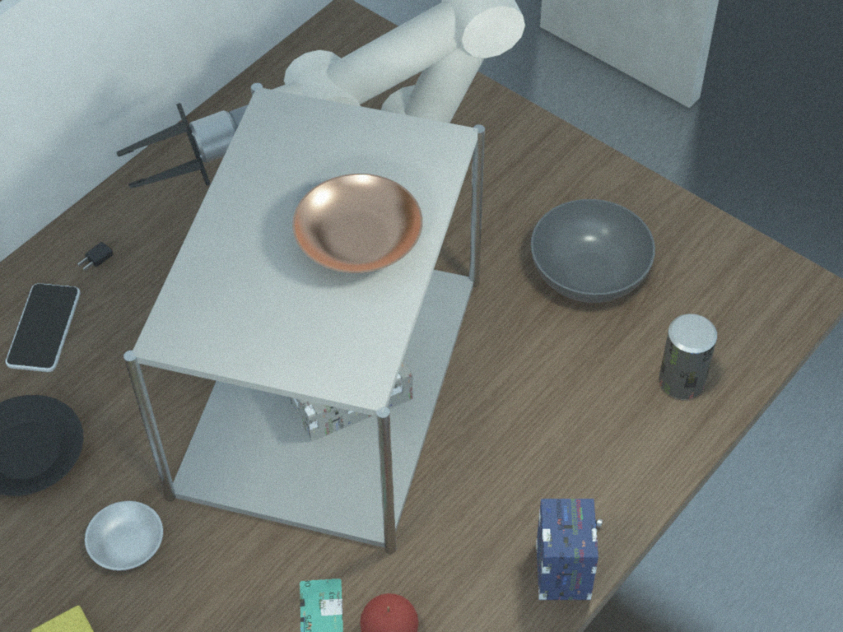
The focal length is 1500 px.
The distance of the charger at pixel column 97, row 255 from the phone at pixel column 43, row 327 is about 0.14 meters.
Relative to the camera, the bowl at pixel column 123, row 535 sits at a depth of 2.00 meters.
Measured from the camera, the closer of the box at pixel column 566, row 549 and the spot at pixel column 48, row 320 is the box at pixel column 566, row 549.
